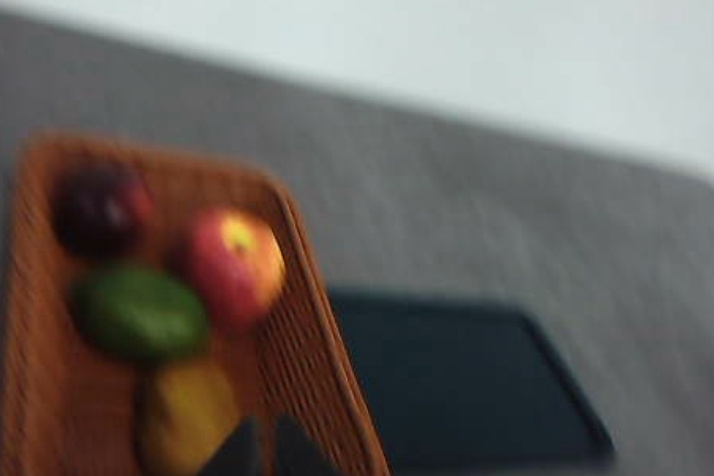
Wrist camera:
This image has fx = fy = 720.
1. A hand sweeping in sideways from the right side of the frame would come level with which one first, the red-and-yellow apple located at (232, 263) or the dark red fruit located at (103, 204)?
the red-and-yellow apple
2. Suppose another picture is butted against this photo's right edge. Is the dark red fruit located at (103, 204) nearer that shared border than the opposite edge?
no
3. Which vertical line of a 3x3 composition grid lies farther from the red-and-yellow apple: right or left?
right
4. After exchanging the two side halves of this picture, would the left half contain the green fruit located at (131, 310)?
no
